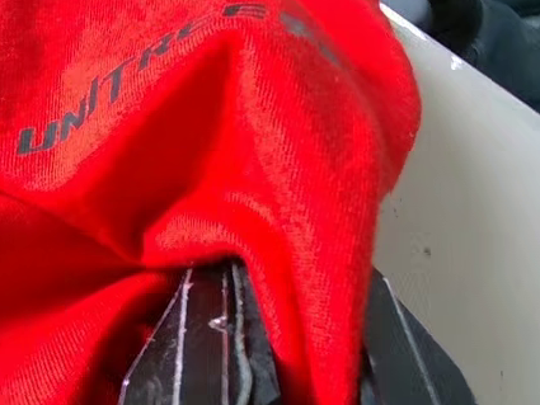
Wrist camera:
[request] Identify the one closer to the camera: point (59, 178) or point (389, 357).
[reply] Looking at point (59, 178) and point (389, 357), what sits nearer the lens is point (389, 357).
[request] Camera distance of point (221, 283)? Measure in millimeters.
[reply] Along the camera's viewing axis, point (221, 283) is 73 mm out.
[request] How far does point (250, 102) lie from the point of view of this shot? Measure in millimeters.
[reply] From the lens, point (250, 102) is about 72 mm away.
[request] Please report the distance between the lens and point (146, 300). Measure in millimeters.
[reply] Measured from the camera, point (146, 300) is 83 mm away.
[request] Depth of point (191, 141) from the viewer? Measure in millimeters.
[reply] Point (191, 141) sits 83 mm from the camera.
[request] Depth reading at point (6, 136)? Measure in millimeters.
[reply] Along the camera's viewing axis, point (6, 136) is 90 mm out.
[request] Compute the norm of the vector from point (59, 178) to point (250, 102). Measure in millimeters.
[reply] From point (59, 178) to point (250, 102) it is 36 mm.
